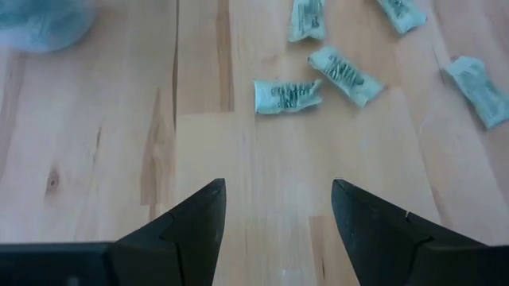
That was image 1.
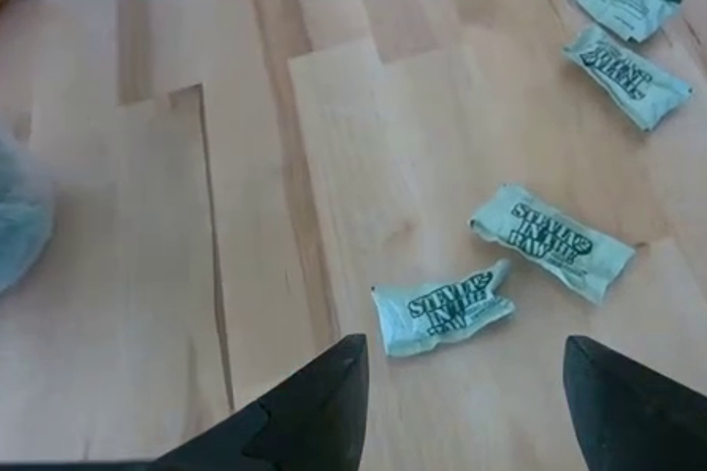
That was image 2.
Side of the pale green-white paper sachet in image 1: right.
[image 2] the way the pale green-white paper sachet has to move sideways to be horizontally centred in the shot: left.
